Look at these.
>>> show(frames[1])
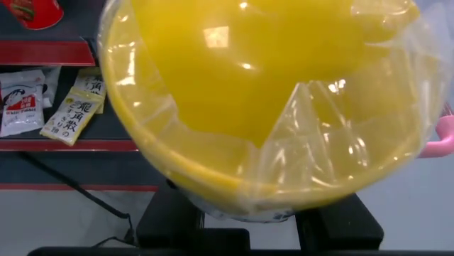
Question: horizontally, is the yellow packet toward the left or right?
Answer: left

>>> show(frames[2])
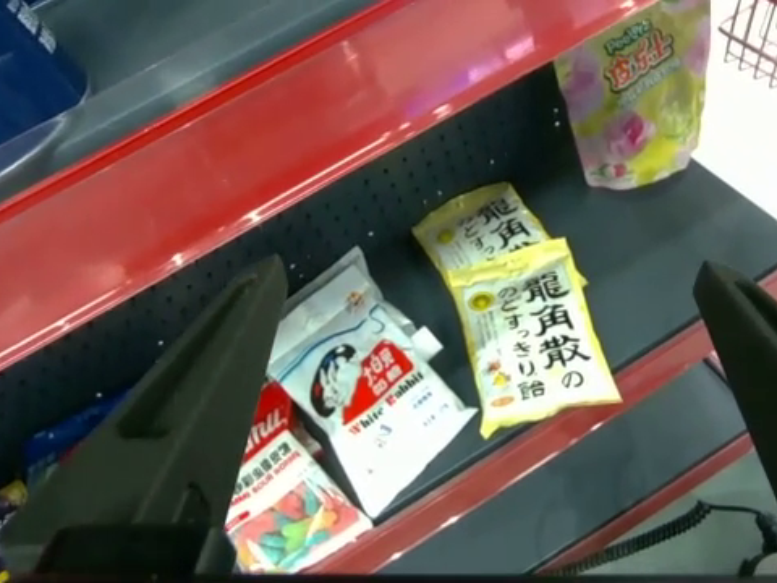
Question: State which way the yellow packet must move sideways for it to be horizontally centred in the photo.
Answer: left

